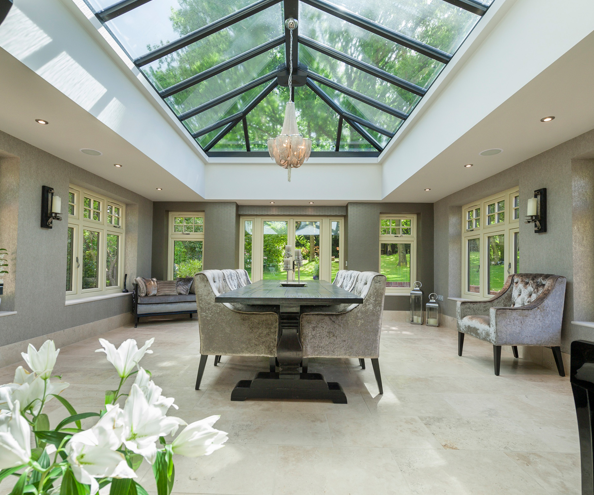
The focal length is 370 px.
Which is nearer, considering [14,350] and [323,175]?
[14,350]

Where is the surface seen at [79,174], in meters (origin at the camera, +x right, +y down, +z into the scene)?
(-2.72, -0.92, 4.69)

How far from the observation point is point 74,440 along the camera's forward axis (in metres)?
0.35

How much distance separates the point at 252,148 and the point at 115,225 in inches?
105

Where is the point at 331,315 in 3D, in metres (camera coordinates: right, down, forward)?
(0.25, 0.48, 2.67)

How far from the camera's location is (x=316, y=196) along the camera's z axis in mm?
6714

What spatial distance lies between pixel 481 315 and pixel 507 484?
2700mm

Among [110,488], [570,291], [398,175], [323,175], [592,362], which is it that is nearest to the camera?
[110,488]

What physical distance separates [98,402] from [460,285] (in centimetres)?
547

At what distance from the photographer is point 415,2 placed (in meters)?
3.29

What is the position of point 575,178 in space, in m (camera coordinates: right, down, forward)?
(2.58, -0.63, 3.43)

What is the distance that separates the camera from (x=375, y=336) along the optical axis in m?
2.71

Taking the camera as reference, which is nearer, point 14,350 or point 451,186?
point 14,350

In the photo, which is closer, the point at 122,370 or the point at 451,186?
the point at 122,370

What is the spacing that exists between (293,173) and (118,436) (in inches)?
254

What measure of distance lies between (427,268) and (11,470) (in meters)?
7.03

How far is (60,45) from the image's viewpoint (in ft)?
8.53

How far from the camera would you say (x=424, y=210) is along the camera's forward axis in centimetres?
694

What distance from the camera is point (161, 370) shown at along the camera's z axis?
3333mm

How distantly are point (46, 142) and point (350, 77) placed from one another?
3555mm

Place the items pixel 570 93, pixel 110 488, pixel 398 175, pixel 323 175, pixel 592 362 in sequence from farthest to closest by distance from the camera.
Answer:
pixel 323 175
pixel 398 175
pixel 570 93
pixel 592 362
pixel 110 488

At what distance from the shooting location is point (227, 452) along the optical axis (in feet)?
6.11

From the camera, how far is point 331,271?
24.2ft
